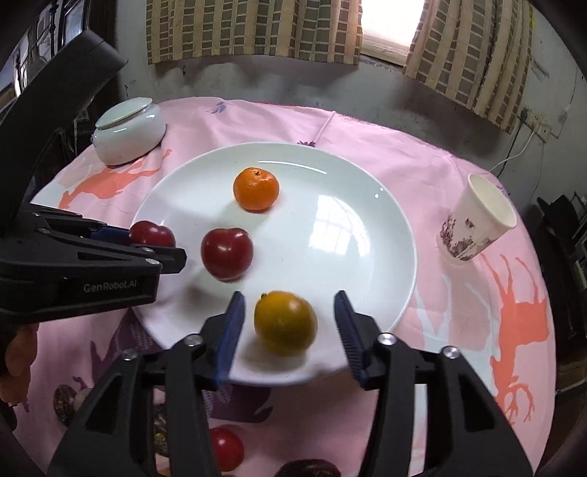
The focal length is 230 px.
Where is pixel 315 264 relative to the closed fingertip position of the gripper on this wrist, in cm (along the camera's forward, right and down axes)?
(6.2, 2.0, -1.6)

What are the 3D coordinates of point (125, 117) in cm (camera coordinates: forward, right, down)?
(23.4, -24.8, -18.4)

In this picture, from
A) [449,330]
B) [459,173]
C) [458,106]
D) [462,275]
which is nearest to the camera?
[449,330]

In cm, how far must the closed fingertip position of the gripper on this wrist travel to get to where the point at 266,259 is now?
6.8

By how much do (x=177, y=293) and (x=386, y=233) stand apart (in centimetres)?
19.2

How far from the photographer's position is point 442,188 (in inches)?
10.89

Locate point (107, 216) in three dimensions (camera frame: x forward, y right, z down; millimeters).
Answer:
(206, -222, -28)

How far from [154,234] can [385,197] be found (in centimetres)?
21.1

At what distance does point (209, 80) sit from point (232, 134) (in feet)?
2.479

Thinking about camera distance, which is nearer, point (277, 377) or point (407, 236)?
point (277, 377)

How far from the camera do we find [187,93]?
0.826 metres

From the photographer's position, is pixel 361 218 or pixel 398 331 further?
pixel 361 218

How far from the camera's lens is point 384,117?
73.0 cm

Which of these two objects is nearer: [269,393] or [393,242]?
[269,393]

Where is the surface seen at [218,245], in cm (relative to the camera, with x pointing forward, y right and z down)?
(15.4, -5.1, 0.4)

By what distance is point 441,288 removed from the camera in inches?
7.16

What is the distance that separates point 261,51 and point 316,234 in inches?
29.58

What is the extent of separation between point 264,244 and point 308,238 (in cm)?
4.1

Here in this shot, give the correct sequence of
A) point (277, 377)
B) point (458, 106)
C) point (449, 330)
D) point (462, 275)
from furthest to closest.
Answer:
1. point (458, 106)
2. point (462, 275)
3. point (449, 330)
4. point (277, 377)

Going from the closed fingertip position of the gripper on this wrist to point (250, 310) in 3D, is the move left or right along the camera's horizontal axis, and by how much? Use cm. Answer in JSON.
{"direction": "left", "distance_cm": 3.1}

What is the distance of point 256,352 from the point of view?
0.450ft

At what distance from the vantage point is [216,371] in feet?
0.206

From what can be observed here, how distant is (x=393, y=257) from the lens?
0.597 feet

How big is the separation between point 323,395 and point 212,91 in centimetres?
109.4

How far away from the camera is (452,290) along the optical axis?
0.590ft

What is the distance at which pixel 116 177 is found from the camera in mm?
255

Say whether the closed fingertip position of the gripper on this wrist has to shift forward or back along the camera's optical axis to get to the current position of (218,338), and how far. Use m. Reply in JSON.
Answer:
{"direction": "back", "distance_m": 0.054}
